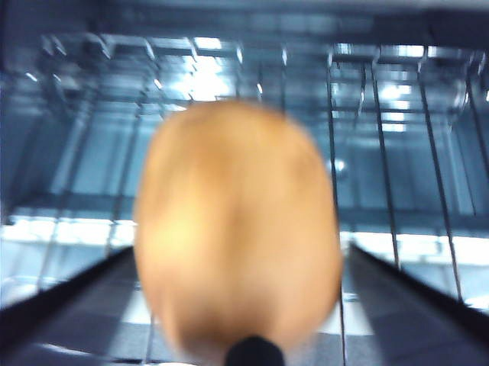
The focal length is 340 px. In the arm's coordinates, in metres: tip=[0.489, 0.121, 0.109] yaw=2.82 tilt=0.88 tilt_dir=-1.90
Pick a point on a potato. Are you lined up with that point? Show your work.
Potato: pixel (238, 229)
Going straight down, the gripper lands at: (250, 248)
Offset right in the image: about -0.003 m
Offset up in the image: about -0.013 m, ignoring height (the point only appears above the landing spot because of the viewpoint)
Image right, in the arm's axes = (cos(yaw), sin(yaw)) = (cos(2.82), sin(2.82)) = (-0.949, 0.316)
Image up, in the arm's axes = (-sin(yaw), cos(yaw)) = (-0.316, -0.949)
Move = offset right * image right + offset up * image up = -0.003 * (-0.949, 0.316) + (-0.013) * (-0.316, -0.949) = (0.007, 0.011) m
New position = tip + move = (0.489, 0.121) + (0.007, 0.011) = (0.496, 0.132) m
Length of the move = sqrt(0.007^2 + 0.011^2) = 0.013 m
Lined up (within 0.02 m)? 0.013 < 0.02, so yes
